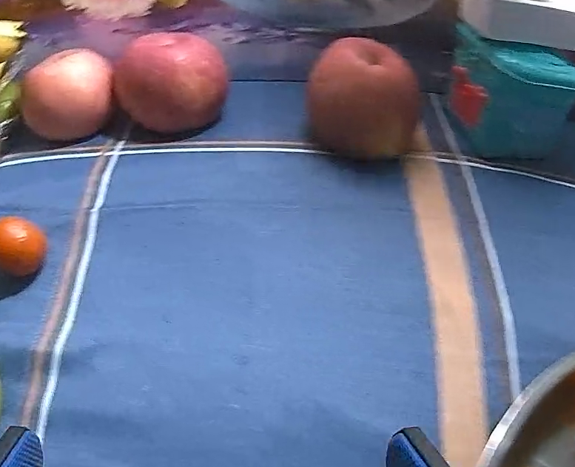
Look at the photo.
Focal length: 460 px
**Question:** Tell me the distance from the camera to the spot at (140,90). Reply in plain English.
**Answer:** Maybe 0.278 metres.

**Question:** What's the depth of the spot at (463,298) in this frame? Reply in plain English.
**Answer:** I'd estimate 0.233 metres.

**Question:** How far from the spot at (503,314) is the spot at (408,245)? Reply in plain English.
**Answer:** It's about 0.066 metres.

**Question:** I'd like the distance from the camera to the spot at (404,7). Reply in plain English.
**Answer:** Around 0.311 metres.

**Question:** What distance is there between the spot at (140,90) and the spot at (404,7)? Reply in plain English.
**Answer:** Estimated: 0.205 metres.

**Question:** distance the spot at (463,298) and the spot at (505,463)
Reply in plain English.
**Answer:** Roughly 0.094 metres in a straight line.

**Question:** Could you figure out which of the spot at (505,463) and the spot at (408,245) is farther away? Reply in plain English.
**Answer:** I'd go with the spot at (408,245).

